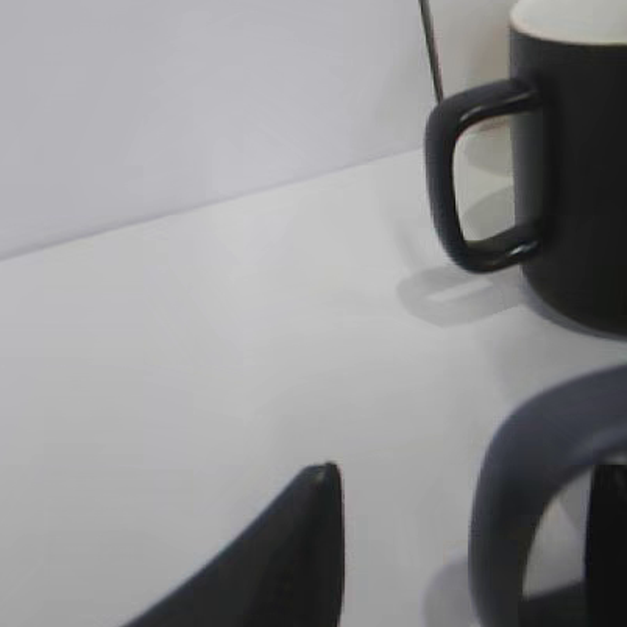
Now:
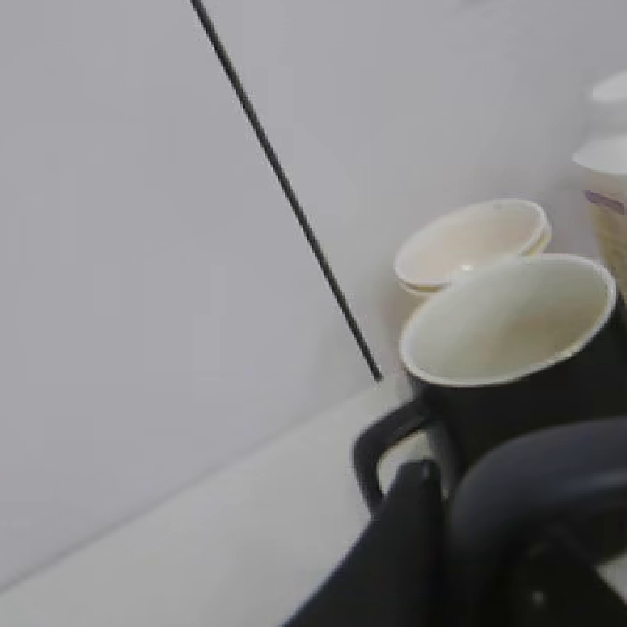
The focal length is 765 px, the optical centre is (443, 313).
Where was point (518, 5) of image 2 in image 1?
out of view
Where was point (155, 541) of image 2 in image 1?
[166, 239]
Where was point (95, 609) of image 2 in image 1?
[89, 286]
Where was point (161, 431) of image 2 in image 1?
[194, 123]
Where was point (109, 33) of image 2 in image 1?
out of view
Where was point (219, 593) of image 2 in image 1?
[227, 293]
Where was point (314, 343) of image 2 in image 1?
[383, 70]
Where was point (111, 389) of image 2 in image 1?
[147, 53]
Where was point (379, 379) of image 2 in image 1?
hidden
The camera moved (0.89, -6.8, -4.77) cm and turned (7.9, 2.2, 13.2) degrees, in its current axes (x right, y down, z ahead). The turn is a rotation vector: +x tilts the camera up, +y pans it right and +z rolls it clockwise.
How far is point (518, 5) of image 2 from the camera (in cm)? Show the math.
In image 1: out of view, so can't triangulate
Depth ≈ 40.2 cm
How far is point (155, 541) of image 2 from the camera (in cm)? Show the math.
In image 1: (166, 239)
Lens distortion: small
Without the rotation = (166, 239) rotated by (-7.9, -2.2, -13.2) degrees = (134, 413)
Parallax in y = 413 - 541 = -128 px
Pixels from centre = 413 - 313 = 100 px
Depth = (focal length × move down - pixels from centre × move ahead) / parallax = (765 × (-6.8) - 100 × (-4.77)) / (-128) = (-5202 - (-477)) / (-128) = -4725 / (-128) = 36.9 cm
